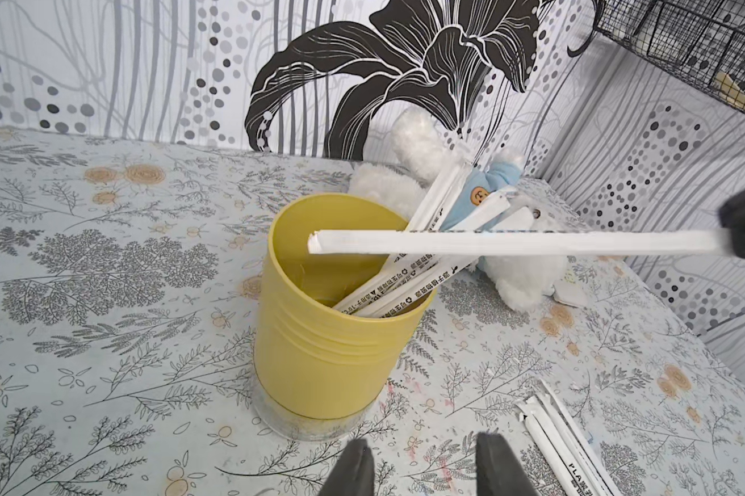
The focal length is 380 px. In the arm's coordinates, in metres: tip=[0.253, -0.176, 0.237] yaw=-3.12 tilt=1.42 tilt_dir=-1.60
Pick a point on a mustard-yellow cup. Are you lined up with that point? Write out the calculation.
Mustard-yellow cup: pixel (325, 354)
Spot straight below the gripper: below the image
Offset right in the image ~ -0.020 m
Offset up in the image ~ 0.100 m
Image right, in the arm's axes = (cos(yaw), sin(yaw)) = (cos(-3.12), sin(-3.12)) = (-1.000, -0.022)
Image up, in the arm's axes = (-sin(yaw), cos(yaw)) = (0.022, -1.000)
Move = offset right * image right + offset up * image up = -0.020 * (-1.000, -0.022) + 0.100 * (0.022, -1.000) = (0.022, -0.100) m
Goal = tip + move = (0.253, -0.176) + (0.022, -0.100) = (0.275, -0.276) m
Distance to move = sqrt(0.022**2 + (-0.100)**2) = 0.102 m
Lined up (within 0.02 m)? 0.102 >= 0.02, so no
